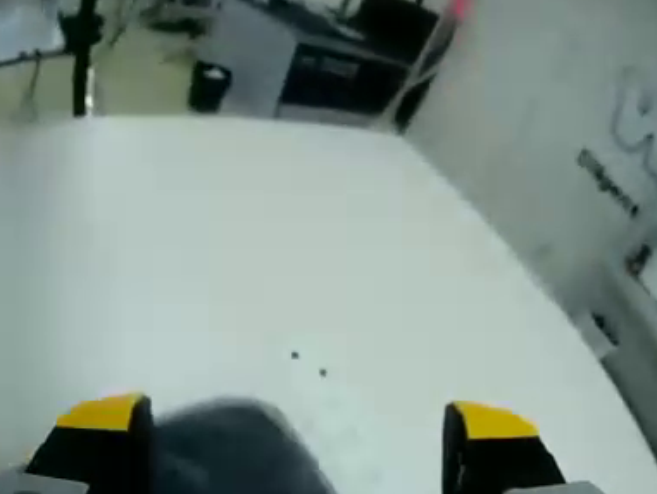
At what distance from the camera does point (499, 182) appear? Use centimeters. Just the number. 227.5
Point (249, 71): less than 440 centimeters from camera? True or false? True
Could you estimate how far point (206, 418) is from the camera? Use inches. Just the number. 10.3
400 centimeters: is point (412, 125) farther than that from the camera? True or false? False
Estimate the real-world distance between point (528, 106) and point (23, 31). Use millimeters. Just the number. 2492
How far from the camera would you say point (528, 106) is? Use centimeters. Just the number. 199.6
